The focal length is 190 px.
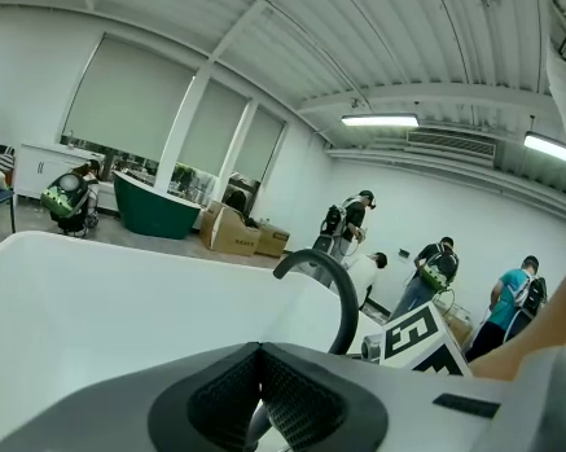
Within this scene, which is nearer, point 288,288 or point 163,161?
point 288,288

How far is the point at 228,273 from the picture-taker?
0.861 m

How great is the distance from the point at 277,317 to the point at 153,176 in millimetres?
2849

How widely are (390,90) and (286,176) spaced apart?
2.316 m

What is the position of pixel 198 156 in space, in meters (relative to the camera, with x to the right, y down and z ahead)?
(-1.327, -1.162, 2.936)

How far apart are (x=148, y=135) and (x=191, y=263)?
8.989ft

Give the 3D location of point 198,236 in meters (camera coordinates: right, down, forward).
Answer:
(-1.346, 0.149, 2.954)

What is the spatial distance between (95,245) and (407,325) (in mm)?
854

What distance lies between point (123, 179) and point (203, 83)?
1.941 metres

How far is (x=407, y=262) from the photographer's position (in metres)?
2.979

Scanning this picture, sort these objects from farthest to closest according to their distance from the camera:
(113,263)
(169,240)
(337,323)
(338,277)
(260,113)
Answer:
(260,113) > (169,240) > (337,323) > (113,263) > (338,277)

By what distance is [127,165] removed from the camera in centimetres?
234.8

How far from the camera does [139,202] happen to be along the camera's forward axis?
190.7cm

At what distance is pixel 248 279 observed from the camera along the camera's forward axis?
0.934 meters

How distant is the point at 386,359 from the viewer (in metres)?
0.142

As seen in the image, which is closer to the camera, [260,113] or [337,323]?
[337,323]

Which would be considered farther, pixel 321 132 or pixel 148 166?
pixel 321 132

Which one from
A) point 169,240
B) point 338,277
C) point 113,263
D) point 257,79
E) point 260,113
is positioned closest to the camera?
point 338,277

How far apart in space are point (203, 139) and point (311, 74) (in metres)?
1.872

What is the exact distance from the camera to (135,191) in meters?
1.842

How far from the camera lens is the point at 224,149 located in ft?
10.343

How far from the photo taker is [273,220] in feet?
13.211

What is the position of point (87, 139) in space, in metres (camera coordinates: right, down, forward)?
(-2.603, -1.306, 1.843)
